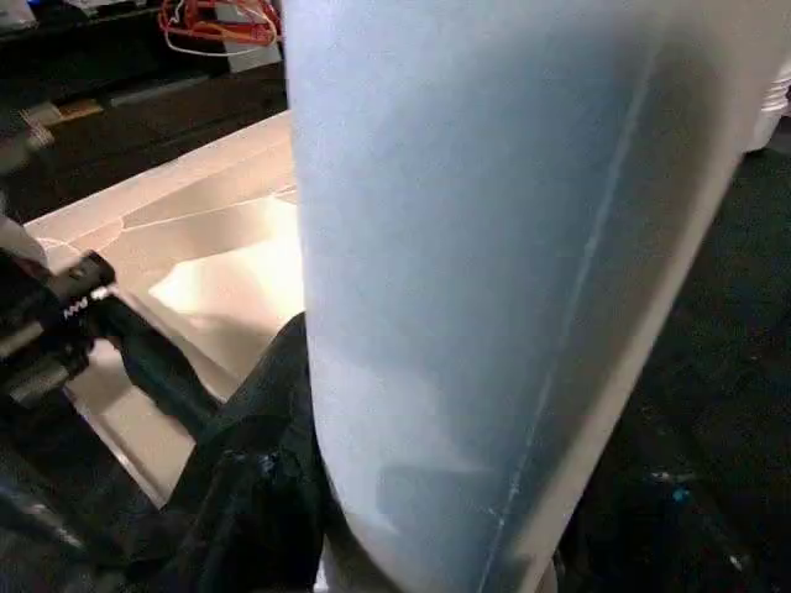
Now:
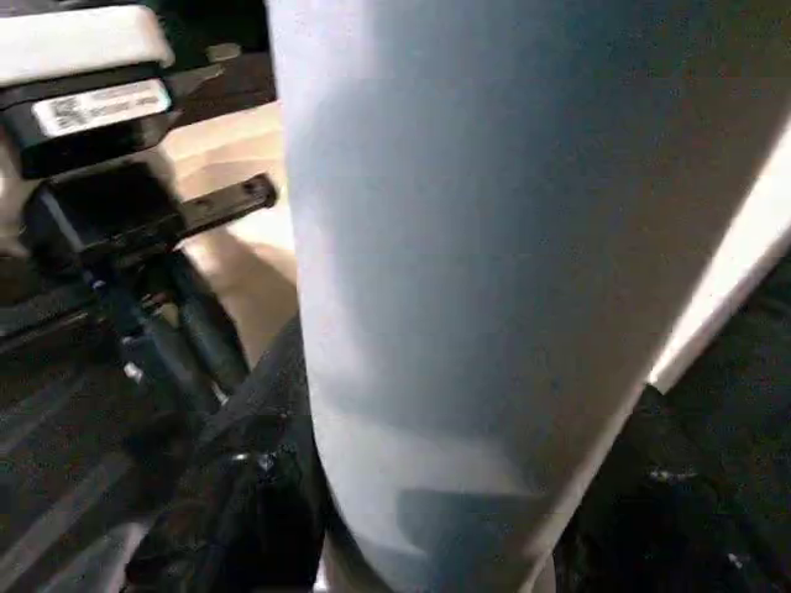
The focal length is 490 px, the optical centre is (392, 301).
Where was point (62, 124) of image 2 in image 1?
out of view
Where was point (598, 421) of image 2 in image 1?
on the gripper
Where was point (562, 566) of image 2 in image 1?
on the gripper
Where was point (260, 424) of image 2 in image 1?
on the gripper
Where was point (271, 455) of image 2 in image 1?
on the gripper
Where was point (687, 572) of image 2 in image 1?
on the gripper
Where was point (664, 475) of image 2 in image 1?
on the gripper
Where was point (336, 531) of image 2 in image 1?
on the gripper
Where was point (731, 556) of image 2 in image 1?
on the gripper
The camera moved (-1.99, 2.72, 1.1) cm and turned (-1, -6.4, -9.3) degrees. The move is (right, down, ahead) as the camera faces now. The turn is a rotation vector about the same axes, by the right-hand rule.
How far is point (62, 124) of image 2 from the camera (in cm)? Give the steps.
Match in image 1: out of view, so can't triangulate
Depth by eye ≈ 13.8 cm
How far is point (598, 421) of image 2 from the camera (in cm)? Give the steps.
Match in image 1: it moves with the camera, so can't triangulate
Depth by eye ≈ 5.9 cm
